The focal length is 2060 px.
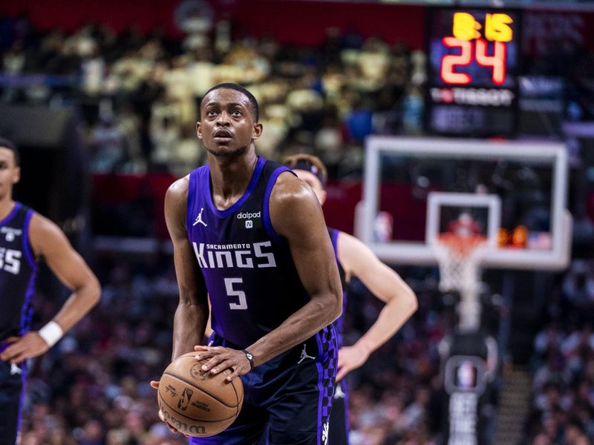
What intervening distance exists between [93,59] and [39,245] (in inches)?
1096

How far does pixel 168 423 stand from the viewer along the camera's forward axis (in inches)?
333

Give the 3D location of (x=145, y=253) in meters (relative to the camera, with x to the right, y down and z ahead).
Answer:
(-2.66, 0.54, 36.28)

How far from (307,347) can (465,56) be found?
13.4 meters

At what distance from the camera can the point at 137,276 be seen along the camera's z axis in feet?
119

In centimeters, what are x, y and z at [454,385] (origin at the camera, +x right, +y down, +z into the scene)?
(204, 211, 2677)

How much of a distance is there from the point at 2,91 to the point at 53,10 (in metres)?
10.6

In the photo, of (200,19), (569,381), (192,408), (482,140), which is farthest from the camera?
(200,19)

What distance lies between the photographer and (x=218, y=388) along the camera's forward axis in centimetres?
809

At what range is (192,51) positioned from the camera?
134ft

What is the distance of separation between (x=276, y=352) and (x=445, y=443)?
18.3 metres

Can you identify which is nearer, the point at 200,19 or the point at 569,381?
the point at 569,381

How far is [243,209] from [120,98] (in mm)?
29072

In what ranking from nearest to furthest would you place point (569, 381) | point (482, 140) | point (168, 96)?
point (482, 140) → point (569, 381) → point (168, 96)

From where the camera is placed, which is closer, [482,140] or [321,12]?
[482,140]

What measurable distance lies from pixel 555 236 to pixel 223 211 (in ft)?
58.9

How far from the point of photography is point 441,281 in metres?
27.2

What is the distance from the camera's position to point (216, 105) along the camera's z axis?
837cm

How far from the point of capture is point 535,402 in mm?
30594

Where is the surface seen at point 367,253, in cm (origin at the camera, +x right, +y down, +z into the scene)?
(40, 17, 1169)

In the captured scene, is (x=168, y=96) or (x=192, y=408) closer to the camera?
(x=192, y=408)

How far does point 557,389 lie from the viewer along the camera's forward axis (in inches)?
1175

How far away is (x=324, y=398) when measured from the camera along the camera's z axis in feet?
29.1
